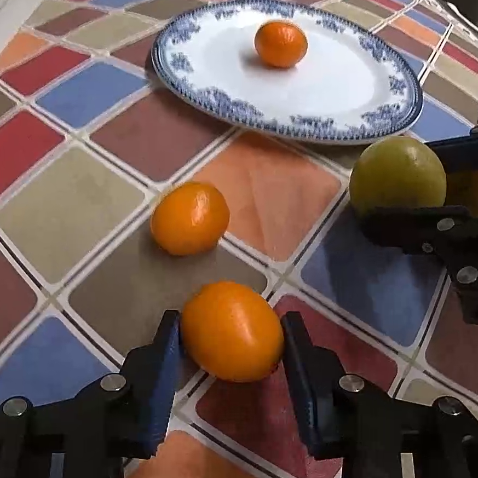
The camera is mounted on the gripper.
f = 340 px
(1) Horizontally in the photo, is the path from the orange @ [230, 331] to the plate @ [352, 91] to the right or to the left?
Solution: Right
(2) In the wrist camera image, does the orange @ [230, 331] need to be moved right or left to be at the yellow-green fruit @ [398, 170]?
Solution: Right
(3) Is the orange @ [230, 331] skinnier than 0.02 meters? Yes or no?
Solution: No
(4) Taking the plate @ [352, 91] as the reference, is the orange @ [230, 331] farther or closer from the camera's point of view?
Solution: Closer
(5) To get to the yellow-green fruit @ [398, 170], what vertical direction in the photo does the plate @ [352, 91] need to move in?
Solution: Down
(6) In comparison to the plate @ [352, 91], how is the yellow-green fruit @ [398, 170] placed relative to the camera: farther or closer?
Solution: Closer
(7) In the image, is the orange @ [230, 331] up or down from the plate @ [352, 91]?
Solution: Down
